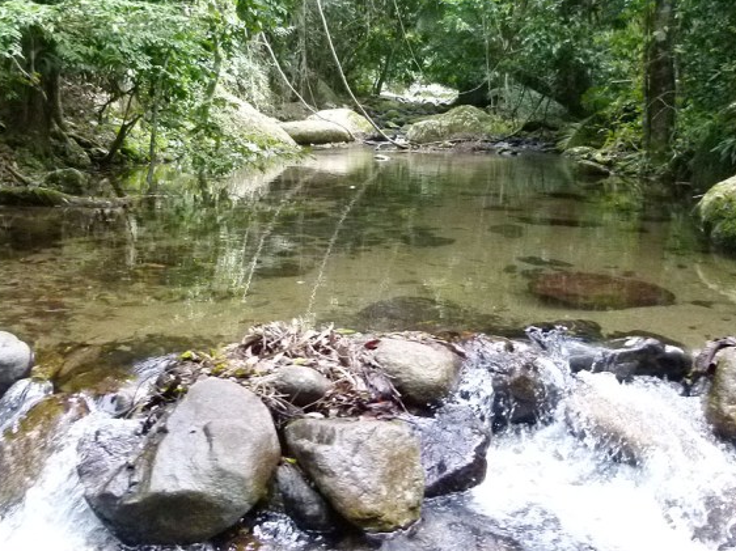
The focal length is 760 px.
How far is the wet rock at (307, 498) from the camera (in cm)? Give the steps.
Edge pixels: (277, 467), (330, 532)
Physical size ≈ 36.1 cm
Size in the image = √((330 − 277)² + (532 − 467)²) = 84 px
Depth = focal length × physical size / size in the image = 760 × 36.1 / 84 = 326.6 cm
